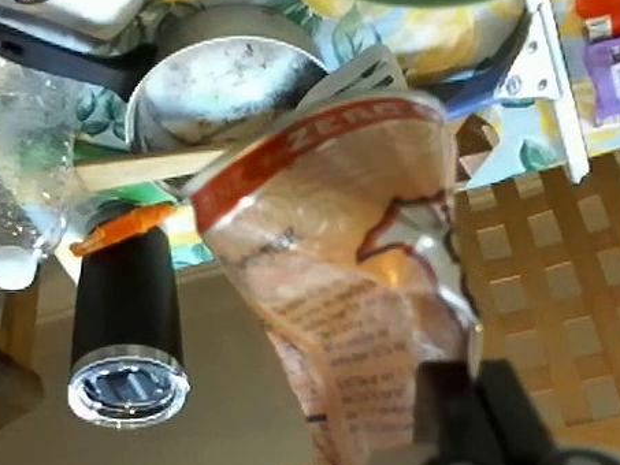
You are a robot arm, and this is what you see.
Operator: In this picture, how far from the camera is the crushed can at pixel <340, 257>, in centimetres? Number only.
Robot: 17
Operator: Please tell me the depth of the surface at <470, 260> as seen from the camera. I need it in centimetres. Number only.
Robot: 110
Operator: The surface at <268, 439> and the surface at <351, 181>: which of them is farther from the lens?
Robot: surface at <268, 439>
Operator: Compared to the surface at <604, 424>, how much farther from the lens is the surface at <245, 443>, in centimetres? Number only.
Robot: 79
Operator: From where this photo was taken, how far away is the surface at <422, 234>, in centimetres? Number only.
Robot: 17
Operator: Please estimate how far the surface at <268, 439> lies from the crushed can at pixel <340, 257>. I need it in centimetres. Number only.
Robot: 164
